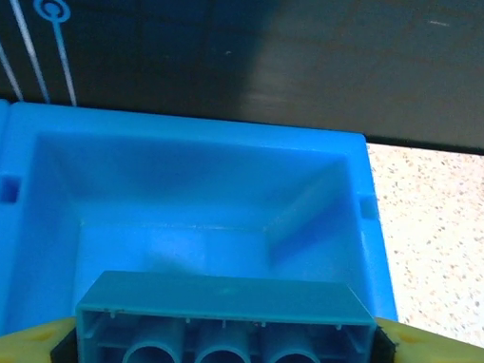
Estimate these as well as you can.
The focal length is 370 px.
hand lateral shift for the blue bin at pixel (105, 191) (mm; positive means right): -62
jaw tips to the blue bin at pixel (105, 191) forward along the gripper's pointing direction (mm): 105
